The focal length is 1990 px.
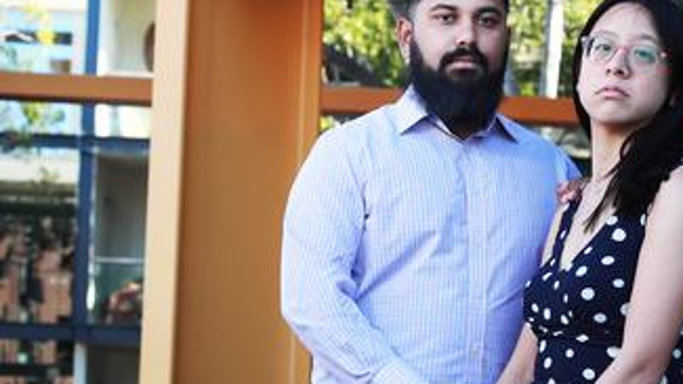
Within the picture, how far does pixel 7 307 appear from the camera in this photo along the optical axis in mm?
24670

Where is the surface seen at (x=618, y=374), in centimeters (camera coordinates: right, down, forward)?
(43, 29, 310)

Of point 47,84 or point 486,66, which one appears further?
point 47,84

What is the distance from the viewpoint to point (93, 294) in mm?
23898

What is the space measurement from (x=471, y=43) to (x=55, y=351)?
2127 centimetres

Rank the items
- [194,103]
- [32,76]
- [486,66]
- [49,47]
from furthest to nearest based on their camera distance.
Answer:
[49,47] > [32,76] > [194,103] > [486,66]

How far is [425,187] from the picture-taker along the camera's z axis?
427 centimetres

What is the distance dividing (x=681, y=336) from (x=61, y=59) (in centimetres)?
2011

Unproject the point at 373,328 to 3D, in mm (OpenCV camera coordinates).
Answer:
(66, 283, 4135)

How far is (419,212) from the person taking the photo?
4.25 meters

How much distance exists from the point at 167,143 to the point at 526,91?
9190 millimetres

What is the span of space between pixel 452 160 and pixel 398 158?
12 cm

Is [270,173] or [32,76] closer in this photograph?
[270,173]

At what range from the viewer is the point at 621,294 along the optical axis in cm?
323

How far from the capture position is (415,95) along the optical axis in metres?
4.35

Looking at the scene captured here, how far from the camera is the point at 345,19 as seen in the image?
1538 centimetres

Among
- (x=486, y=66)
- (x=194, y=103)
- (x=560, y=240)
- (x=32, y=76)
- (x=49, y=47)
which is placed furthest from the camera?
(x=49, y=47)

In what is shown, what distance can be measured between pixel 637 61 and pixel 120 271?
21.2 meters

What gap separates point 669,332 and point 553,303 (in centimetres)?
33

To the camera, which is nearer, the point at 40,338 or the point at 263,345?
the point at 263,345

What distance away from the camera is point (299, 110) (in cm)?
656

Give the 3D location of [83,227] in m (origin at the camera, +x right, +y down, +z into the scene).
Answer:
(-3.05, 0.42, 23.77)

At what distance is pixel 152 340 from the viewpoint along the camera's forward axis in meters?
6.31
